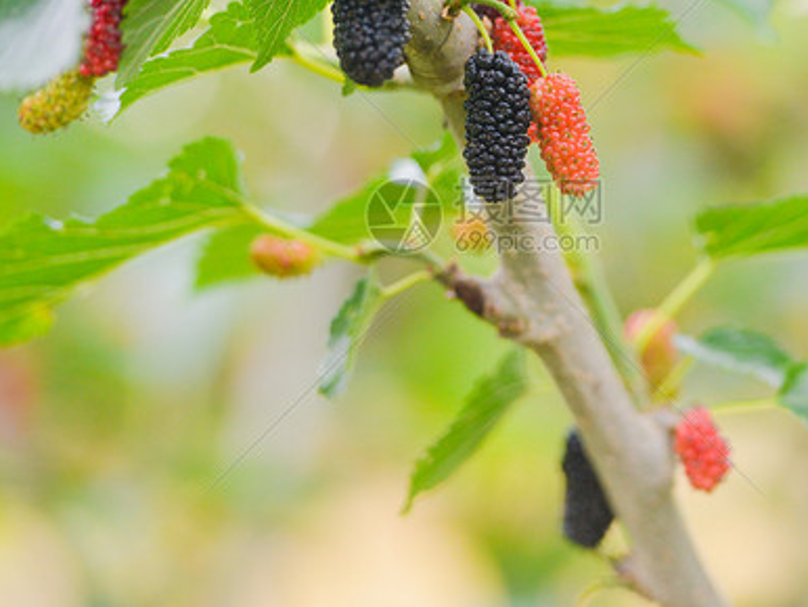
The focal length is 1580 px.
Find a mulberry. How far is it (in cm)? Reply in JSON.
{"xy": [495, 124], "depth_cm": 27.2}
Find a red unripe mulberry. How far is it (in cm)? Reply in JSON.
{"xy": [111, 5], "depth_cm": 27.0}
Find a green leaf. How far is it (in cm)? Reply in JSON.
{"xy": [88, 245], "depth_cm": 34.1}
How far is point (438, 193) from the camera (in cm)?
36.3
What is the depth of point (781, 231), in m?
0.361
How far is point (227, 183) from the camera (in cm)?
34.2
